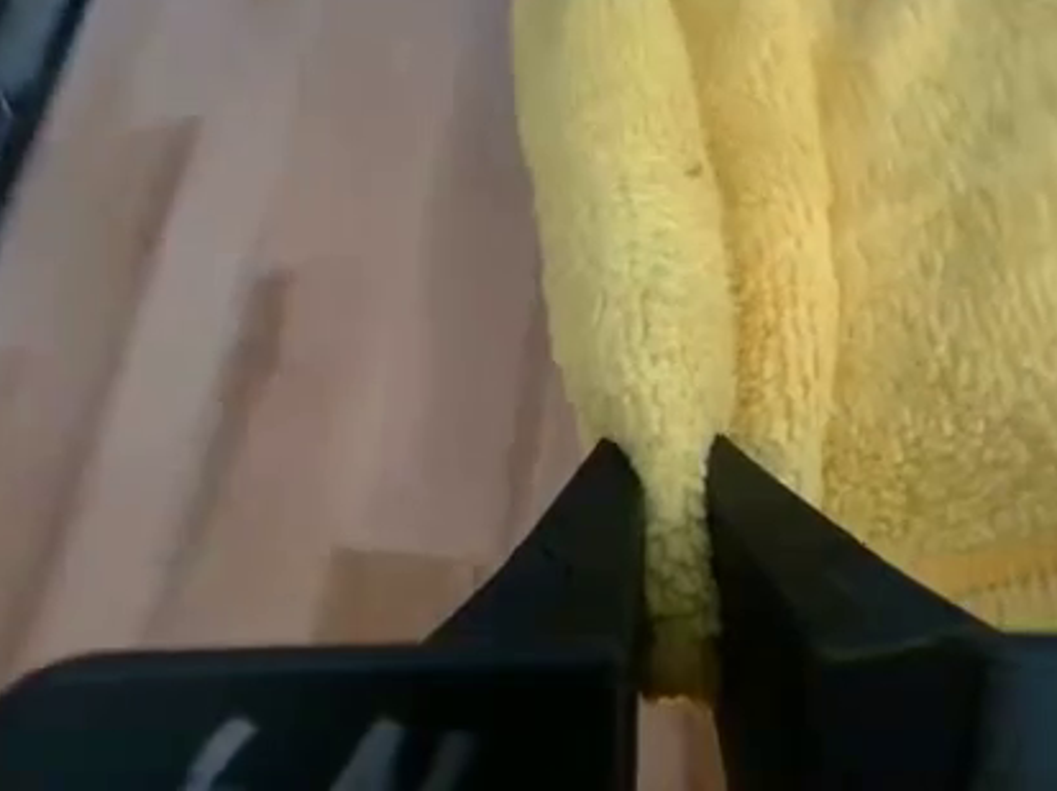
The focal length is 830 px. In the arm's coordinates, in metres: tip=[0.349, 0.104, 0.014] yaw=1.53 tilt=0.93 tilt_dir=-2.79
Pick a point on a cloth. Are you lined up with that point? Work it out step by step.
Cloth: pixel (669, 382)
Spot straight below the gripper: (725, 514)
Gap right in the image ≈ 0.004 m
Gap up in the image ≈ 0.008 m
Image right, in the arm's axes = (cos(yaw), sin(yaw)) = (cos(1.53), sin(1.53)) = (0.041, 0.999)
Image up, in the arm's axes = (-sin(yaw), cos(yaw)) = (-0.999, 0.041)
Move = gap right × image right + gap up × image up = 0.004 × (0.041, 0.999) + 0.008 × (-0.999, 0.041) = (-0.008, 0.004) m
New position = tip + move = (0.349, 0.104) + (-0.008, 0.004) = (0.341, 0.108) m
Distance to move = √((-0.008)² + 0.004²) = 0.009 m
Lined up (within 0.02 m)? 0.009 < 0.02, so yes
